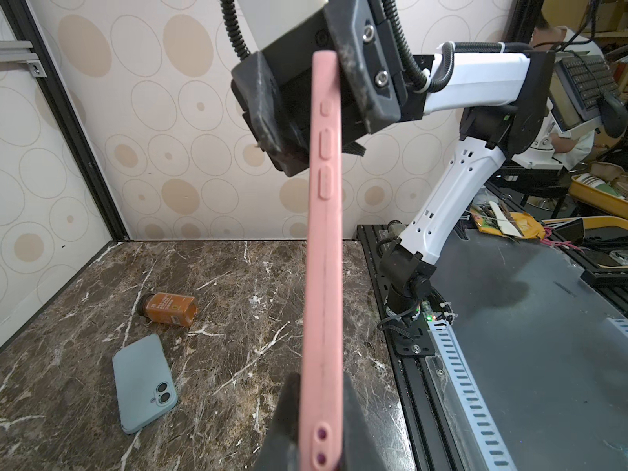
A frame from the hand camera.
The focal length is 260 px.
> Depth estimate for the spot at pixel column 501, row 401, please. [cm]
41 cm
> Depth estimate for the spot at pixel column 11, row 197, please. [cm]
54 cm
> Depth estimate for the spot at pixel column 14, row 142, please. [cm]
54 cm
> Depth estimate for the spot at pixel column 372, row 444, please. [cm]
6 cm
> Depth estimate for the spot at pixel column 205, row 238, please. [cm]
83 cm
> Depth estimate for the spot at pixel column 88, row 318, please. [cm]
54 cm
